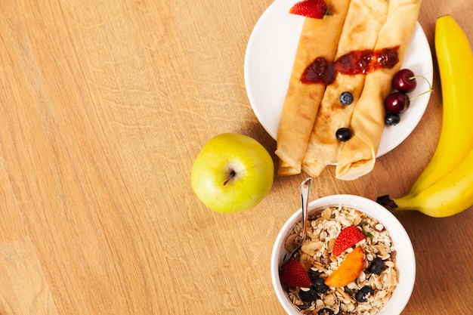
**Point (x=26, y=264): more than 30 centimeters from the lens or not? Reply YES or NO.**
YES

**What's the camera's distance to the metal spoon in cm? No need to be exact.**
65

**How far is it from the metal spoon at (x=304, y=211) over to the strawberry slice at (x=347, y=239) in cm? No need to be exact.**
5

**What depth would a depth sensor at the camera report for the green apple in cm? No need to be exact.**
65

